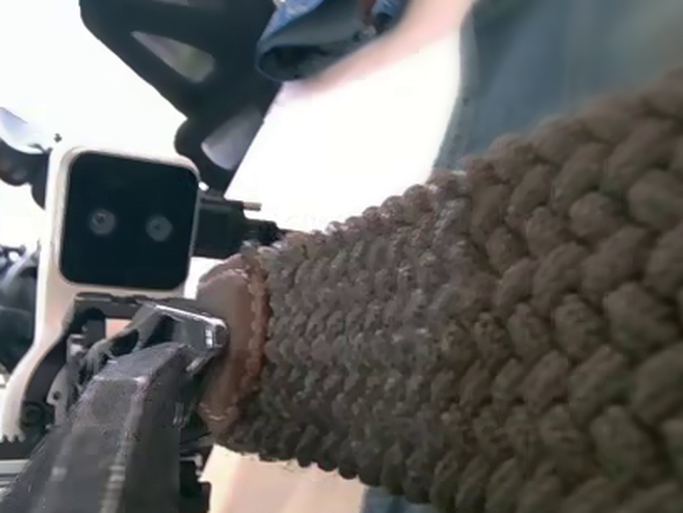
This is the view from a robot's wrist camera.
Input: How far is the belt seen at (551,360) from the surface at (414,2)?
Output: 18.5 in
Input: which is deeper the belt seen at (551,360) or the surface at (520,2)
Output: the surface at (520,2)
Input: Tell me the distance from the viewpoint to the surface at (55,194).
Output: 7.5 in
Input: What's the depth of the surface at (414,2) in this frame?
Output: 19.4 in
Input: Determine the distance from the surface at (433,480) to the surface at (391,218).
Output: 1.3 in
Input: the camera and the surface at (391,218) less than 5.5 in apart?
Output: yes
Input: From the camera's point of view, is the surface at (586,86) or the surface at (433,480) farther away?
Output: the surface at (586,86)
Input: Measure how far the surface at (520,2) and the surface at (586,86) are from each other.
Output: 3.9 in
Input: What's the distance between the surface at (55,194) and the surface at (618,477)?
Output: 6.9 in
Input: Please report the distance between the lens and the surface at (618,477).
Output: 2.3 in
